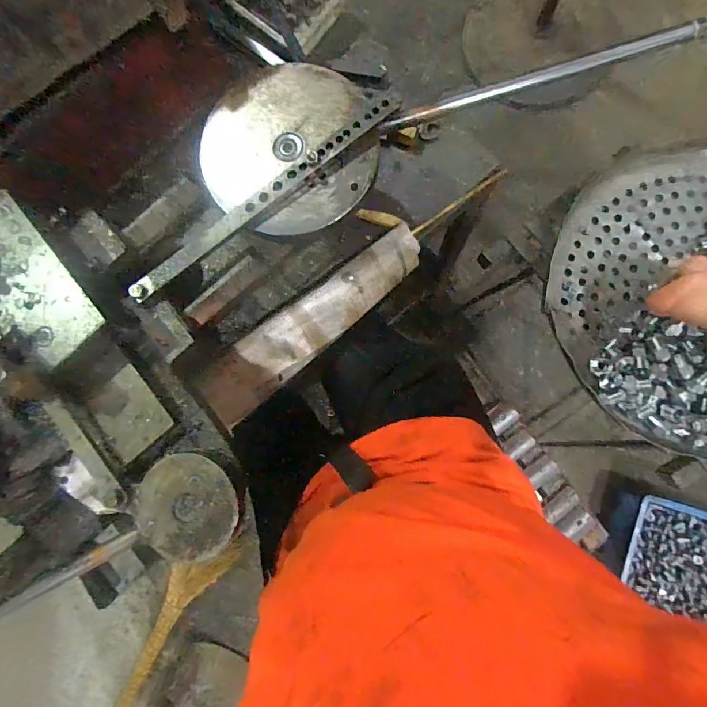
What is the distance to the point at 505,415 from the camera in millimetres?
643

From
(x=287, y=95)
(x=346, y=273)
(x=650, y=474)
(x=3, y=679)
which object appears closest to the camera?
(x=287, y=95)

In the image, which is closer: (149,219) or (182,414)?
(182,414)

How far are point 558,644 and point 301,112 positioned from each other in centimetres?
49.3

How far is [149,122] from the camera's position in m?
0.549

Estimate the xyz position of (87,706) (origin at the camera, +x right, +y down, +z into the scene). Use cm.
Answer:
(-82.6, 109.3, 127.1)

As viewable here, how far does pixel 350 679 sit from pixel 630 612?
148mm

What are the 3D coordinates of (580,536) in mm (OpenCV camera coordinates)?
(335, 270, 614)

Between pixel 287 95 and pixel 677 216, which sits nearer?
pixel 287 95

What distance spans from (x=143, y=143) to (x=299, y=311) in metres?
0.324

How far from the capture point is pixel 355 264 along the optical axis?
0.539 meters

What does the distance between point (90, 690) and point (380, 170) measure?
5.633 feet

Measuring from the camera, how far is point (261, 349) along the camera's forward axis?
543 millimetres

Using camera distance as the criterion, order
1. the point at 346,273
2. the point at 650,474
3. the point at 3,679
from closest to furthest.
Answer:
the point at 346,273 → the point at 650,474 → the point at 3,679

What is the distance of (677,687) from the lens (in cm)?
16.4

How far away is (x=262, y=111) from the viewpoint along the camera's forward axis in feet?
1.462

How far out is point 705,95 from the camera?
1.377 metres

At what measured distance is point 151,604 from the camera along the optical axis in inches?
50.89

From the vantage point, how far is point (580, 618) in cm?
20.5

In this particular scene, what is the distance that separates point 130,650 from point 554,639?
1.610m

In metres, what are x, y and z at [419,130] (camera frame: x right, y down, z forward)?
(0.090, -0.306, 0.563)

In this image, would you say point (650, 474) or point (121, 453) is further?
point (650, 474)

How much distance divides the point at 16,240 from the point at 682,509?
59.06 inches
